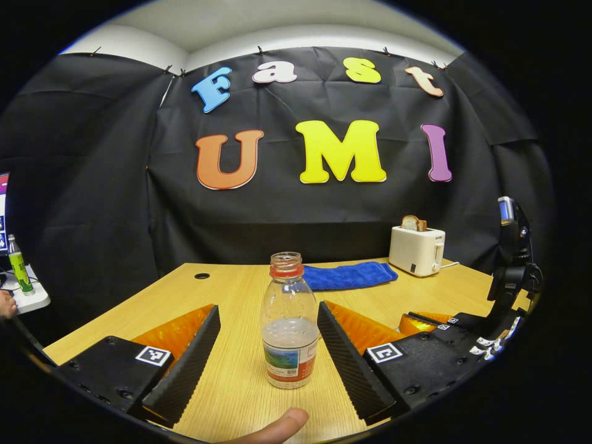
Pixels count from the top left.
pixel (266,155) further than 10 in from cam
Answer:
Yes.
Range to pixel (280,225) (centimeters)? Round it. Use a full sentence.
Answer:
Measured from the camera, pixel (280,225) is 67 cm away.
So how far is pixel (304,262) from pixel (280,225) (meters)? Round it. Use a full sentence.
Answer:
The estimated distance from pixel (280,225) to pixel (304,262) is 0.18 m.
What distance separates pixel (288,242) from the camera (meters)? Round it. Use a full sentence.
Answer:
Pixel (288,242) lies at roughly 0.68 m from the camera.
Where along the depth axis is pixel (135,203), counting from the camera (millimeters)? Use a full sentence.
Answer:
The estimated depth of pixel (135,203) from the camera is 568 mm.
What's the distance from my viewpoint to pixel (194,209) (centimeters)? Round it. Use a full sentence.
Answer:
In this image, the depth of pixel (194,209) is roughly 66 cm.
